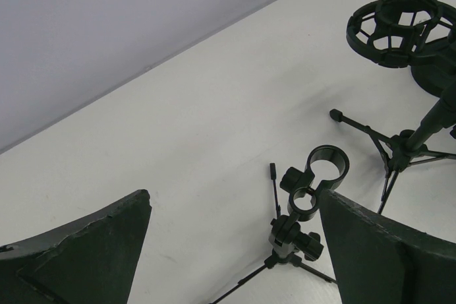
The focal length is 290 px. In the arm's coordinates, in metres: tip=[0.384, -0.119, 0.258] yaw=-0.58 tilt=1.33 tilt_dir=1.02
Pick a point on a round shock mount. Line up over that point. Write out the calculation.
Round shock mount: pixel (404, 30)
Spot straight below the gripper: (264, 256)
Error right in the image ≈ 0.133 m
Error up in the image ≈ 0.151 m
Image right, in the arm's axes = (cos(yaw), sin(yaw)) = (cos(-0.58), sin(-0.58)) = (0.836, -0.548)
Image up, in the arm's axes = (-sin(yaw), cos(yaw)) = (0.548, 0.836)
Move = error right * image right + error up * image up = 0.133 * (0.836, -0.548) + 0.151 * (0.548, 0.836) = (0.194, 0.053) m
Target = tip + move = (0.384, -0.119) + (0.194, 0.053) = (0.578, -0.066) m
Distance to move = sqrt(0.194^2 + 0.053^2) = 0.201 m
Lined up before moving (within 0.02 m)? 0.201 >= 0.02, so no
